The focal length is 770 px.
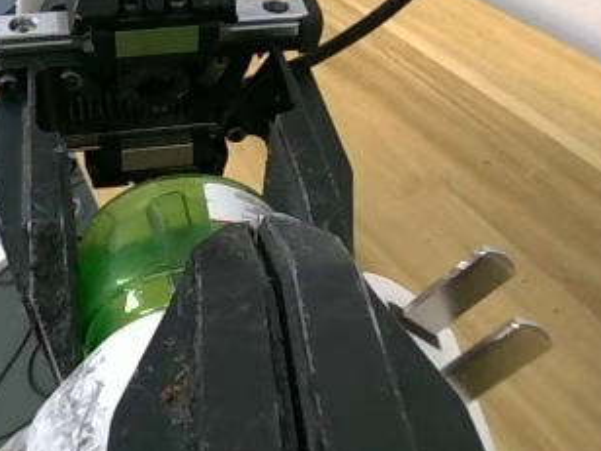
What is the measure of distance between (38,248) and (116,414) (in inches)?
2.90

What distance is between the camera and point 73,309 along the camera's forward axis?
133 millimetres

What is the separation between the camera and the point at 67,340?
129mm

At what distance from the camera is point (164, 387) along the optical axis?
0.068 meters

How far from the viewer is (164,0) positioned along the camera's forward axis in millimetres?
151

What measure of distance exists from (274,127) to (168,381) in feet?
0.331

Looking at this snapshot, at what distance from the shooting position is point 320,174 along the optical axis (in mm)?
157

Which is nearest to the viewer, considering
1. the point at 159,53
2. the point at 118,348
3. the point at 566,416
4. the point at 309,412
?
the point at 309,412

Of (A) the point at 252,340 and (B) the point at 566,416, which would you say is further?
(B) the point at 566,416

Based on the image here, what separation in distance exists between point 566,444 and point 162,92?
0.807 ft

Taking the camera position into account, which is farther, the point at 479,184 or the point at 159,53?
the point at 479,184

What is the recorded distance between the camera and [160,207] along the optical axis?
0.467 feet

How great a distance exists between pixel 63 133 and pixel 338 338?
11.2cm

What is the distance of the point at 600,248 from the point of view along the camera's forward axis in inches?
15.32

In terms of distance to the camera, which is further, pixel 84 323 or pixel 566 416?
pixel 566 416

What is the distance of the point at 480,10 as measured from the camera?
0.534 metres

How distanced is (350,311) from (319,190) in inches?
3.28

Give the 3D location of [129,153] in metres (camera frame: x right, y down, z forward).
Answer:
(-0.041, -0.017, 0.178)

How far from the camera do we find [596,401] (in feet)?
1.123

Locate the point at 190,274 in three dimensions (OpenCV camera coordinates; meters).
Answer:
(-0.011, 0.005, 0.078)

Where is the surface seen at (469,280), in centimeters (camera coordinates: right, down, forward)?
(3.2, 1.0, 15.5)

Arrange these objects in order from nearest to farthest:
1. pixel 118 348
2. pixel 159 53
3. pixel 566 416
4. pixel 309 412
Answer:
1. pixel 309 412
2. pixel 118 348
3. pixel 159 53
4. pixel 566 416

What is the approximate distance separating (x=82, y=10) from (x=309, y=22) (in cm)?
5.0
